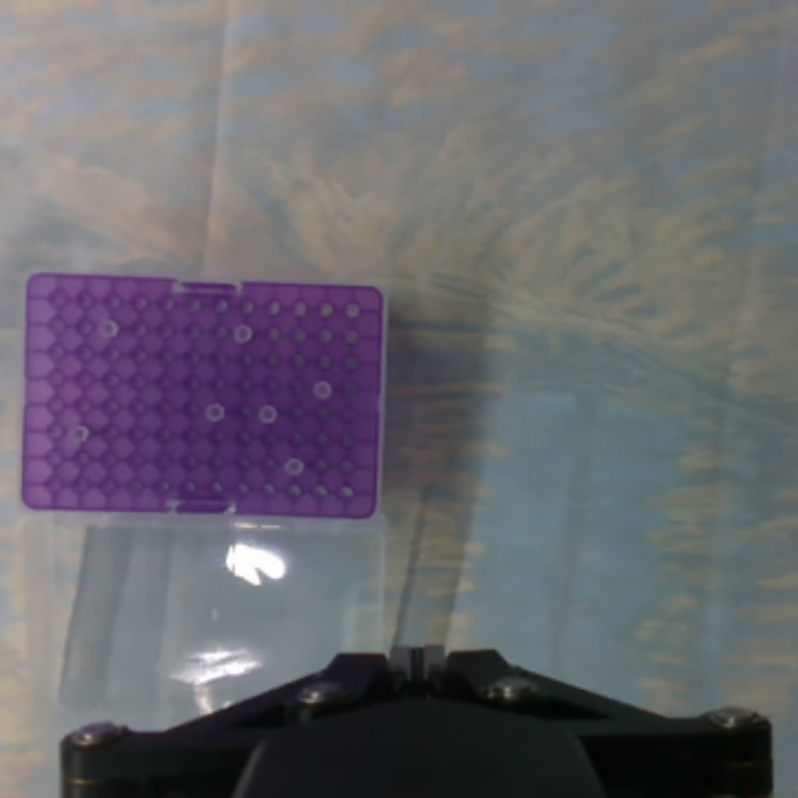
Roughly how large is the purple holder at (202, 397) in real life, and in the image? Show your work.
Physical size ≈ 12.0 cm
Edge pixels: (26, 391), (382, 402)
Apparent size = √((382 - 26)² + (402 - 391)²) = 356 px
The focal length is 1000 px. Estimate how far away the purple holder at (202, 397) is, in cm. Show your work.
Depth = focal length × physical size / apparent size = 1000 × 12.0 / 356 = 33.7 cm
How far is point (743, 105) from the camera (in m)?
0.383
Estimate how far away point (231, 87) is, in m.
0.379
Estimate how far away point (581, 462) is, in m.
0.386
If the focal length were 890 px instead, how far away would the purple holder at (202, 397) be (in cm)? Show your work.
Depth = focal length × physical size / apparent size = 890 × 12.0 / 356 = 30.0 cm
